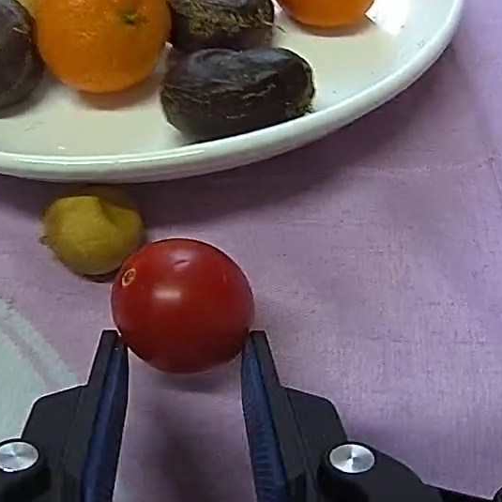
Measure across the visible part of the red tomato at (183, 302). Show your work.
Physical span: about 2.9 cm
Edge pixels: (149, 364), (215, 246)
Span in the image = sqrt((215 - 149)^2 + (364 - 246)^2) = 135 px
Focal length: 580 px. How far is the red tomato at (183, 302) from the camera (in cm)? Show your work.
Distance from the camera = focal length * physical span / span in the image = 580 * 2.9 / 135 = 12.5 cm
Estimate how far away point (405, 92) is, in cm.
19.6
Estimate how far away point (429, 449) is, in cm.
12.4
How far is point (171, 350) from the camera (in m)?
0.118
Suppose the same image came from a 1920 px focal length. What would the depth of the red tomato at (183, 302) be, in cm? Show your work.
Distance from the camera = focal length * physical span / span in the image = 1920 * 2.9 / 135 = 41.2 cm
